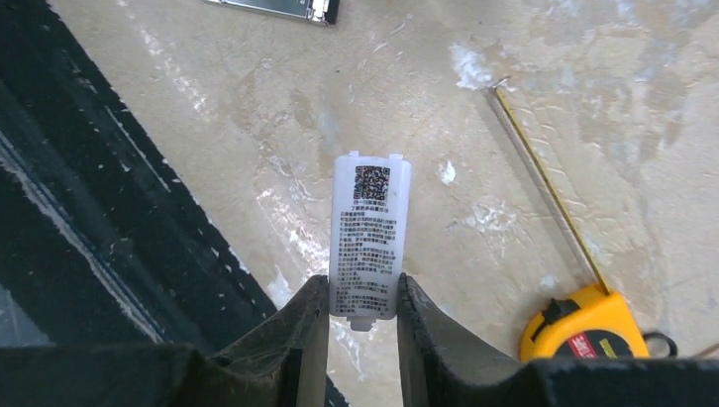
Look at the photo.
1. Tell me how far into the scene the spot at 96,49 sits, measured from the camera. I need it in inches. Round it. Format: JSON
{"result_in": 8}
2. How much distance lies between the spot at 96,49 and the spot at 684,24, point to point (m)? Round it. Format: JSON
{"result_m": 0.26}
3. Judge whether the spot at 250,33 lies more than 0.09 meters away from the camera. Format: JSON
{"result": true}
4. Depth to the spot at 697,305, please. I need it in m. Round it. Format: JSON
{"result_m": 0.21}
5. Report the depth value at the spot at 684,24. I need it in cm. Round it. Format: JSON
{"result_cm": 19}
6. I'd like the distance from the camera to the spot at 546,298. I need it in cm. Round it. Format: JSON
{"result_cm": 21}
